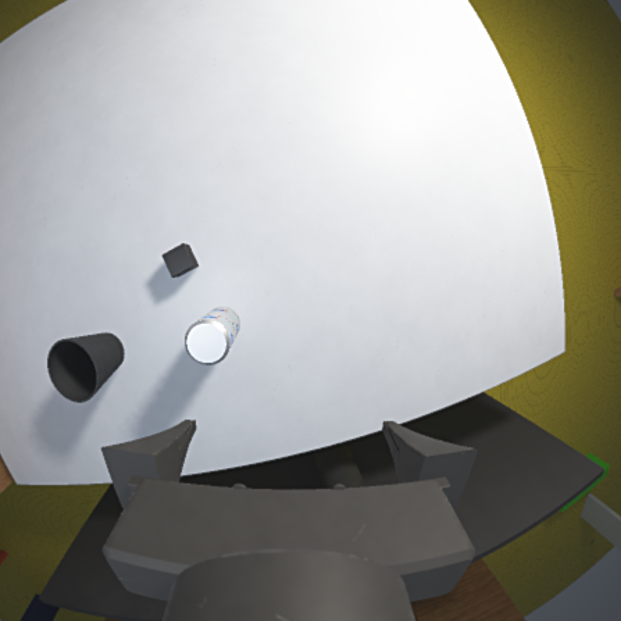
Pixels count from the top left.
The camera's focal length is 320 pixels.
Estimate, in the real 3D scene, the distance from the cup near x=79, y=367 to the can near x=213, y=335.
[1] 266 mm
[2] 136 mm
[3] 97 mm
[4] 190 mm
1
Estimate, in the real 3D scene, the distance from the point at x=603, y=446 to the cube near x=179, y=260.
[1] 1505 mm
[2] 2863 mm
2
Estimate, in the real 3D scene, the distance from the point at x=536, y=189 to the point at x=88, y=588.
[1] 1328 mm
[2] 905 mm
1
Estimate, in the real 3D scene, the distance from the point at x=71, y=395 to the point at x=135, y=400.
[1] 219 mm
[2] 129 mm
2
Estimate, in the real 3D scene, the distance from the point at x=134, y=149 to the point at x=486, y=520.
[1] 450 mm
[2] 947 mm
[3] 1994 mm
2
